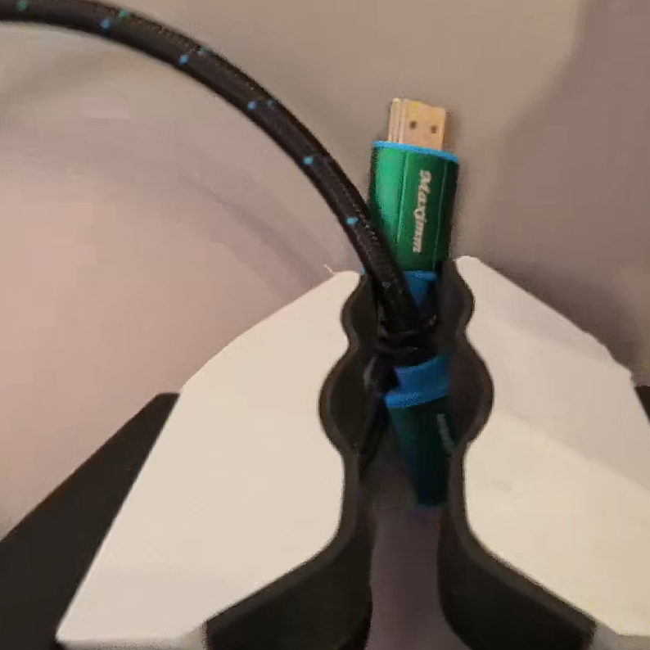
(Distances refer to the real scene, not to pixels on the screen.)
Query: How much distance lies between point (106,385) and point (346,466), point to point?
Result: Approximately 9.1 centimeters.
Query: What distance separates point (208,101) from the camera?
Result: Approximately 14.9 centimeters.
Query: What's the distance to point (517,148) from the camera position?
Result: Approximately 14.2 centimeters.
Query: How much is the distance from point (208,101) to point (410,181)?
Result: Approximately 4.9 centimeters.
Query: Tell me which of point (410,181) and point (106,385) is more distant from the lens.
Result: Point (106,385).
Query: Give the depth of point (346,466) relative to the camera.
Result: Approximately 8.4 centimeters.
